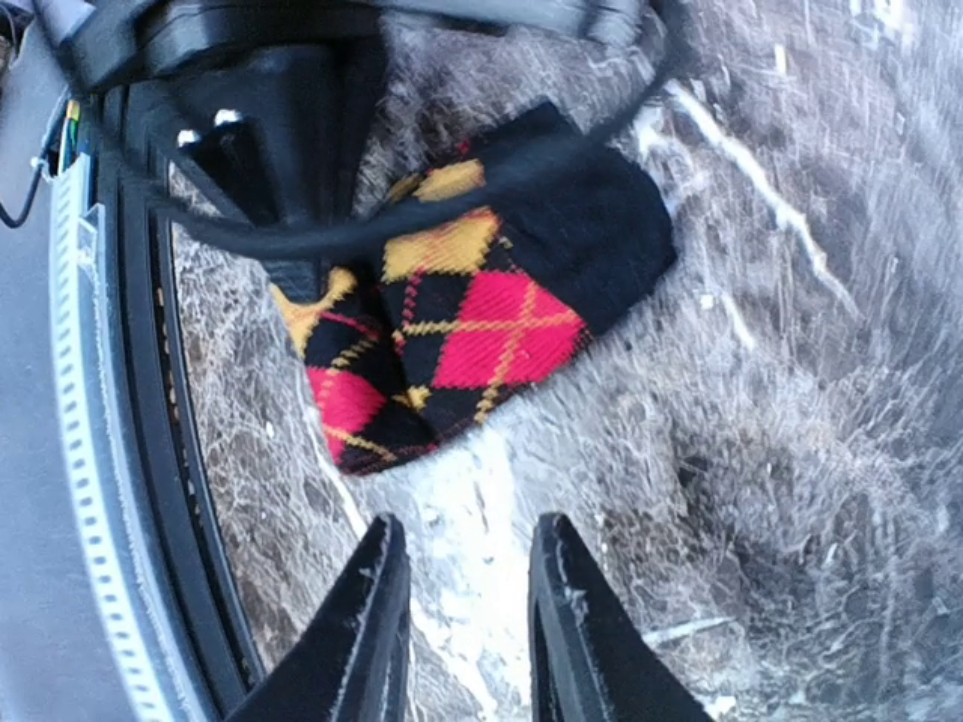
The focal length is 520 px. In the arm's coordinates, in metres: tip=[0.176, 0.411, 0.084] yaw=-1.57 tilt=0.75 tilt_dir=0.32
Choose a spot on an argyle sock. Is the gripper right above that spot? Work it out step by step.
Argyle sock: at (426, 334)
Where the gripper would land: (542, 487)
Offset right in the picture: about -0.031 m
Offset up in the picture: about 0.044 m
Picture right, in the arm's axes = (cos(yaw), sin(yaw)) = (cos(-1.57), sin(-1.57)) = (0.001, -1.000)
Picture up, in the arm's axes = (-sin(yaw), cos(yaw)) = (1.000, 0.001)
Move = offset right * picture right + offset up * picture up = -0.031 * (0.001, -1.000) + 0.044 * (1.000, 0.001) = (0.044, 0.031) m
New position = tip + move = (0.176, 0.411) + (0.044, 0.031) = (0.220, 0.442) m
Length of the move = sqrt(0.044^2 + 0.031^2) = 0.054 m
Lined up (within 0.02 m)? 0.054 >= 0.02, so no
